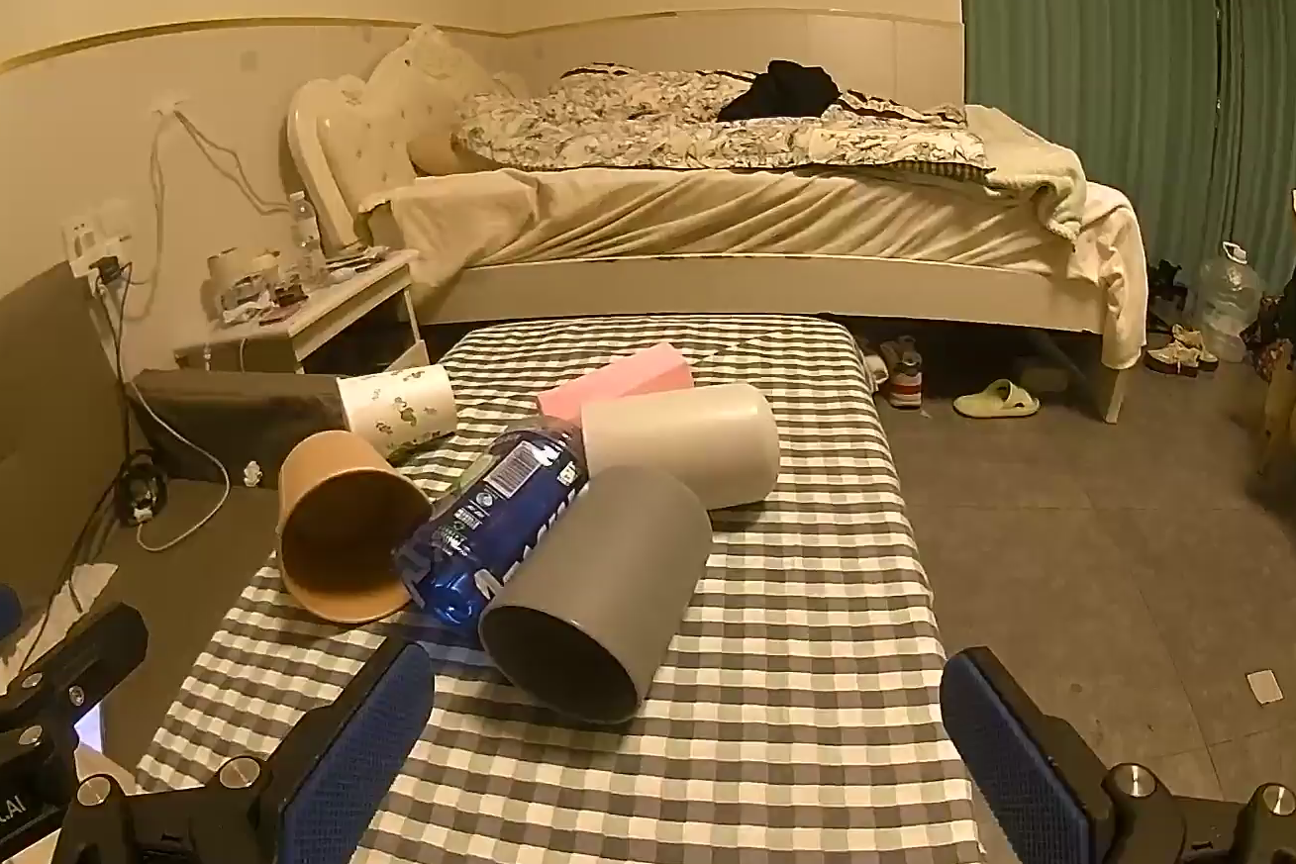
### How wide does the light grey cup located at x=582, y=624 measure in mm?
Approx. 66mm

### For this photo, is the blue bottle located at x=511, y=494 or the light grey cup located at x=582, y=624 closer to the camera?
The light grey cup

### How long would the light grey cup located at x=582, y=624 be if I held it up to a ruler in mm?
Approx. 114mm

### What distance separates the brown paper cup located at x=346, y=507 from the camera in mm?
Approx. 332mm

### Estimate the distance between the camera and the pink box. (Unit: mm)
Approx. 380mm

